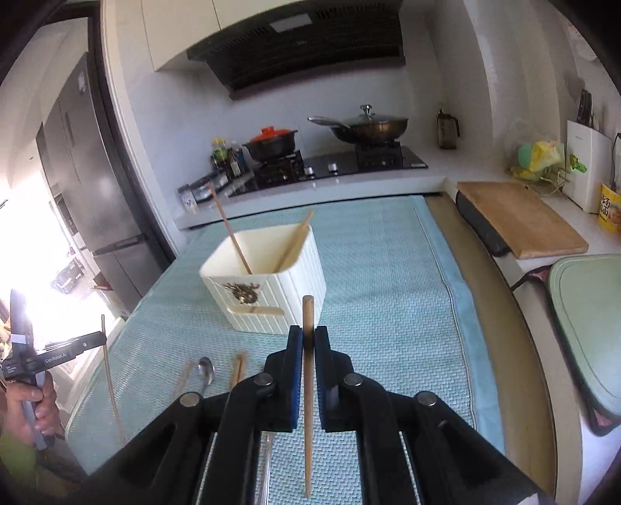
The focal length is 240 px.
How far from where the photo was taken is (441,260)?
1.340 feet

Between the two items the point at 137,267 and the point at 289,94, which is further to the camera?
the point at 137,267

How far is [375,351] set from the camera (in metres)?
0.304

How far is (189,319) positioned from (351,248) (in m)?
0.379

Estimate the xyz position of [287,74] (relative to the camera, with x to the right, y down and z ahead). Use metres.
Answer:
(-0.093, -0.910, 0.844)

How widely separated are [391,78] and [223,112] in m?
0.910

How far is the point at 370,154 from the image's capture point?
80.4 centimetres

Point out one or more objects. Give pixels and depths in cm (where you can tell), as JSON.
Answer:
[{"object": "cutting board", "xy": [520, 222]}, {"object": "holder", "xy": [287, 288], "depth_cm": 29.7}]

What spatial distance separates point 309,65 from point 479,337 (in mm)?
1176

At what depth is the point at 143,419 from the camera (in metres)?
0.266

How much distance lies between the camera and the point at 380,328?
1.091 feet

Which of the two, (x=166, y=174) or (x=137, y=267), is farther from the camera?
(x=137, y=267)

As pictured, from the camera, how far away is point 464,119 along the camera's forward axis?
67.8cm

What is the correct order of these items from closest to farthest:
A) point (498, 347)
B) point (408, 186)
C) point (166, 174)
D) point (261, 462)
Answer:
point (261, 462) → point (498, 347) → point (408, 186) → point (166, 174)

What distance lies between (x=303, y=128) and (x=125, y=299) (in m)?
1.663

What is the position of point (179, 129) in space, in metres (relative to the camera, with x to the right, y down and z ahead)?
(-0.604, -0.658, 0.874)

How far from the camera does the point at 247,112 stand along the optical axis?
1066 mm

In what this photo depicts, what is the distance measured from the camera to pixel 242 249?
1.373 feet
